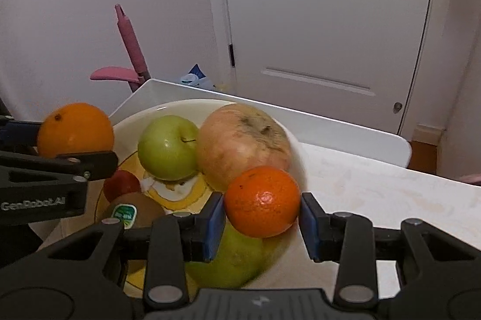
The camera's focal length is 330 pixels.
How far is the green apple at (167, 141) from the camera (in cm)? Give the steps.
True size ≈ 5.3 cm
Endpoints: (166, 180), (168, 115)
Apparent size = √((168 − 166)² + (180 − 115)²) = 65 px
Depth = focal length × true size / apparent size = 330 × 5.3 / 65 = 26.9 cm
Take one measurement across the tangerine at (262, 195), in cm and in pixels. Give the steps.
True size ≈ 3.0 cm
Endpoints: (262, 166), (262, 237)
Apparent size = 237 − 166 = 71 px
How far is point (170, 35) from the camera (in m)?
1.08
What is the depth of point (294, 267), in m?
0.22
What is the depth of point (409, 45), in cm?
104.7
